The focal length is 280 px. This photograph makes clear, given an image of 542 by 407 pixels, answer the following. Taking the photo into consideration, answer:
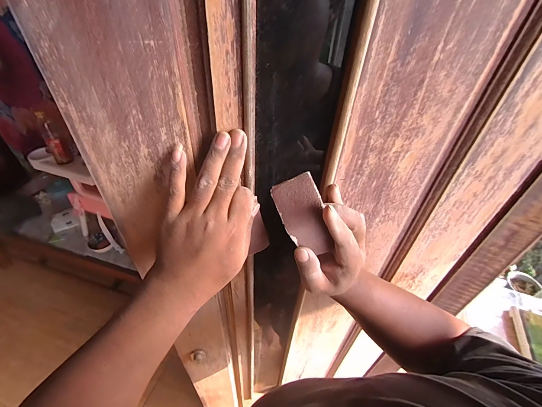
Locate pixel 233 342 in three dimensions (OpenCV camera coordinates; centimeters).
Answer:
(-8.1, 29.9, 60.7)

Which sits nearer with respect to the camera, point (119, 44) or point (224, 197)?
point (119, 44)

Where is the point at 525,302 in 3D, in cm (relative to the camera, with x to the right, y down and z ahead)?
(176.7, 68.4, 196.1)

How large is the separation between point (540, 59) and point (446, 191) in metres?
0.151

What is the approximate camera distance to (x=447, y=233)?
0.403m

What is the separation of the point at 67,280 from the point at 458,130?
6.049 ft

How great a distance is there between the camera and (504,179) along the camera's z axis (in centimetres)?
33.8

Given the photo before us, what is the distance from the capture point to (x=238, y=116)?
0.845 feet

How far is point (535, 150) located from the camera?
1.027 feet

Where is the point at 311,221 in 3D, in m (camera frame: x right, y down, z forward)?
(0.042, 0.018, 0.294)

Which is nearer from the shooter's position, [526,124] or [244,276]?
[526,124]

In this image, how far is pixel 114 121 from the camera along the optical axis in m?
0.245

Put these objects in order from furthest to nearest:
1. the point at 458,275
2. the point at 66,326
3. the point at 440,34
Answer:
the point at 66,326 → the point at 458,275 → the point at 440,34

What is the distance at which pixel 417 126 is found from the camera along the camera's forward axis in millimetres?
284

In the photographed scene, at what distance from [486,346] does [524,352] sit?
5.257 feet

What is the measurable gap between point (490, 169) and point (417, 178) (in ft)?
0.265

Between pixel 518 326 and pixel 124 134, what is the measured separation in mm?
2082

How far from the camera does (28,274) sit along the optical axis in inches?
60.66

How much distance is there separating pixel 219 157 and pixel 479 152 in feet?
0.908

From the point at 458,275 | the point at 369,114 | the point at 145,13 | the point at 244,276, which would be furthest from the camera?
the point at 458,275

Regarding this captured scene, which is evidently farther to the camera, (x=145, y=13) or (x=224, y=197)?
(x=224, y=197)

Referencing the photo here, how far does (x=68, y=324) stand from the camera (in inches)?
57.59

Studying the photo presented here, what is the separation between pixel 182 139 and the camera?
26.3 cm
